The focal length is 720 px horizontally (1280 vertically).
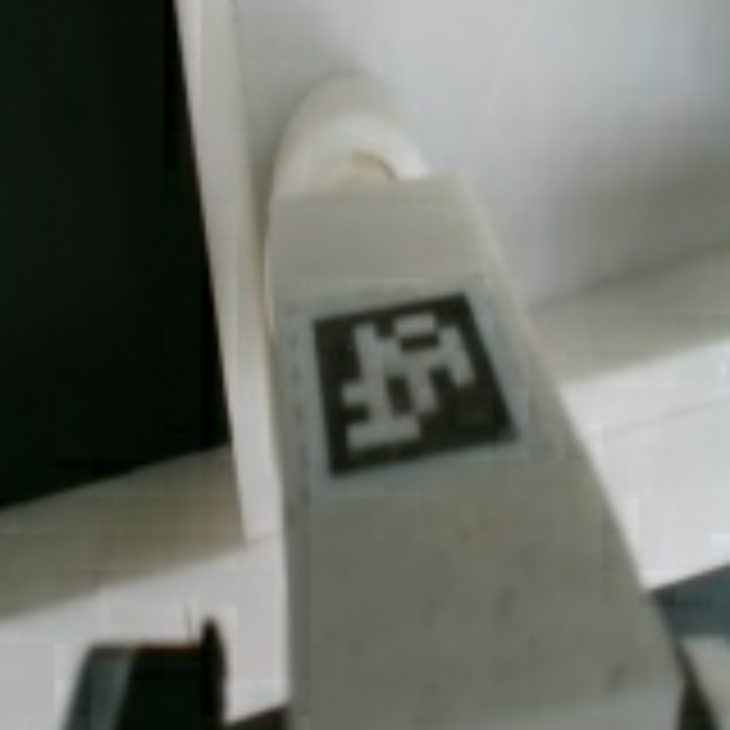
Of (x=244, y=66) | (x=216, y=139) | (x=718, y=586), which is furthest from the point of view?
(x=718, y=586)

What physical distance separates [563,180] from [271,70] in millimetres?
64

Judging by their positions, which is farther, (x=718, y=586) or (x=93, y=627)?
(x=718, y=586)

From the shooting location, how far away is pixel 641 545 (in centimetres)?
14.5

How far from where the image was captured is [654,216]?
0.16 metres

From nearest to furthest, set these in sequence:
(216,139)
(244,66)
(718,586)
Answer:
1. (216,139)
2. (244,66)
3. (718,586)

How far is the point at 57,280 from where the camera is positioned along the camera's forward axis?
0.15 meters

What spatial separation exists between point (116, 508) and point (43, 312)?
0.093 ft

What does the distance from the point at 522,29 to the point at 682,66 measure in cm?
3.5

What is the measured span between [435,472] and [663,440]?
3.30 inches

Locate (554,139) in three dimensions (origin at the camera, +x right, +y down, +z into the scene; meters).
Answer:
(0.041, -0.027, 0.154)

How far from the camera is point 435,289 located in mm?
94

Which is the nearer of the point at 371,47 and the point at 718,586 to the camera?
the point at 371,47

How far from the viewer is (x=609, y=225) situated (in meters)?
0.16

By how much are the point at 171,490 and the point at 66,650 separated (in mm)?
28

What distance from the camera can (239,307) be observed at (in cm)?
13.1

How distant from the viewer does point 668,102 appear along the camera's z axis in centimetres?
15.5

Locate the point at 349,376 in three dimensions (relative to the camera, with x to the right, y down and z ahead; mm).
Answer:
(-2, 1, 84)

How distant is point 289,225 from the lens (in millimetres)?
104

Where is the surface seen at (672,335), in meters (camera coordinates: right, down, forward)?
(0.060, -0.003, 0.143)

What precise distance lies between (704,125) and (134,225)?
0.404ft

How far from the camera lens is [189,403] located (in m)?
0.16
